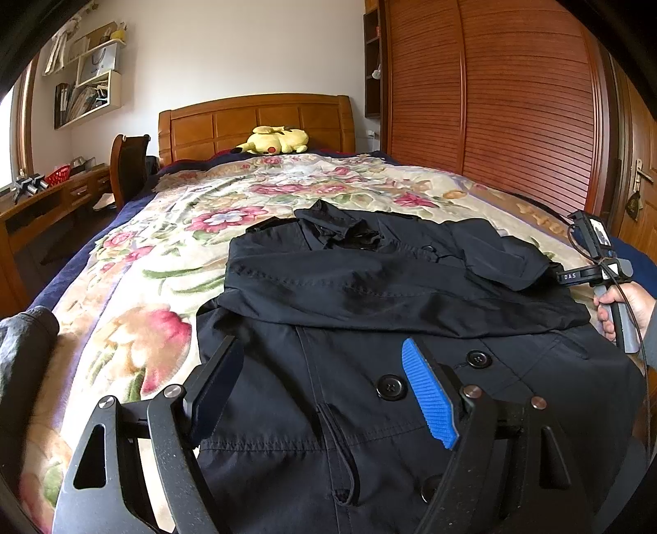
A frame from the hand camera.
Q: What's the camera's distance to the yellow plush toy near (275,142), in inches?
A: 54.4 inches or so.
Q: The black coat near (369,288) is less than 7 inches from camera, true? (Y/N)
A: N.
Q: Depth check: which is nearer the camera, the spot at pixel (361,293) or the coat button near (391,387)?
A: Going with the coat button near (391,387).
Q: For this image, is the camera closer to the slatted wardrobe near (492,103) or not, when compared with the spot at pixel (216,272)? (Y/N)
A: N.
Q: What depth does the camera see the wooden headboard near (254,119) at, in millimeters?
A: Approximately 1459 millimeters.
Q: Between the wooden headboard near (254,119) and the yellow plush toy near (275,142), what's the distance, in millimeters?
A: About 317 millimeters.
